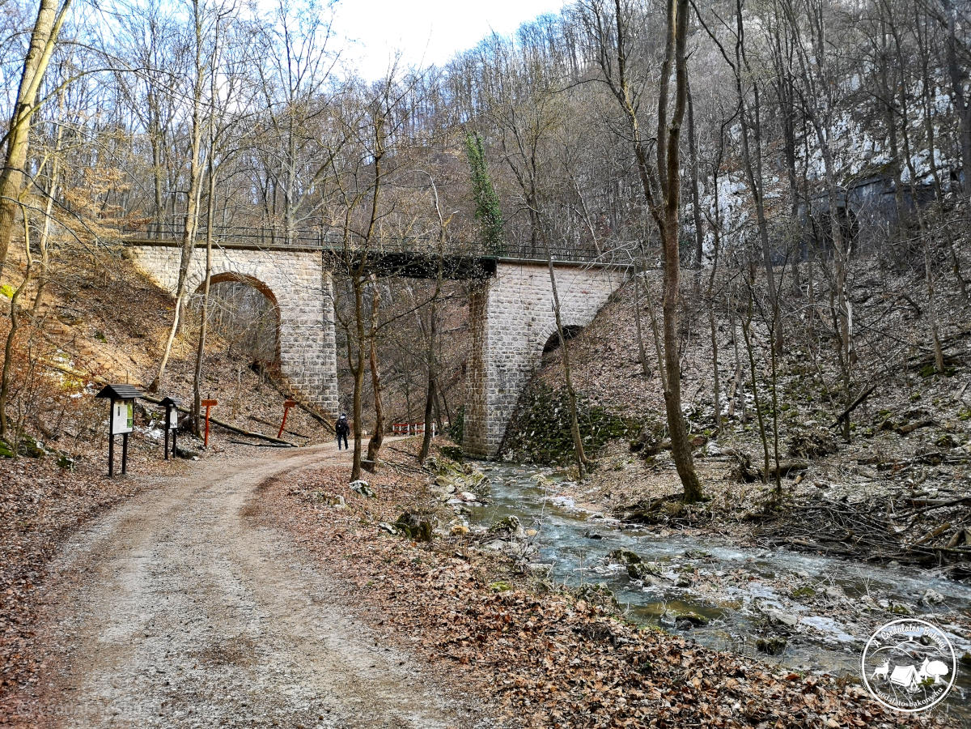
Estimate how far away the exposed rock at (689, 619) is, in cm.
597.7
